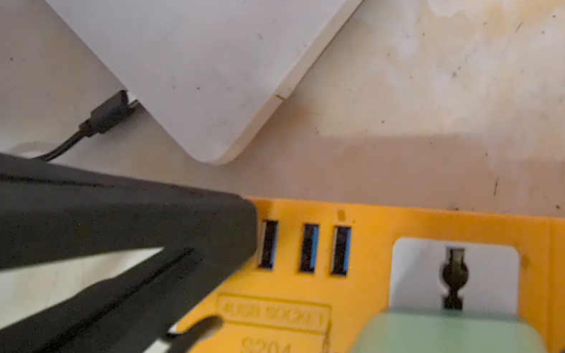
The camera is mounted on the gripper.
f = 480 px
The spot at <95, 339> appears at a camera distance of 131 millimeters.
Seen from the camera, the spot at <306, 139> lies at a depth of 180 millimeters.
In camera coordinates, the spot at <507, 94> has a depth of 148 millimeters.
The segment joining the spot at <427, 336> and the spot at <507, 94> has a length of 89 millimeters.
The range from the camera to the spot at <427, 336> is 95 millimeters.
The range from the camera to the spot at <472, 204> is 150 millimeters.
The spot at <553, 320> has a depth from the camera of 110 millimeters.
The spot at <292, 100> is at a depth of 184 millimeters.
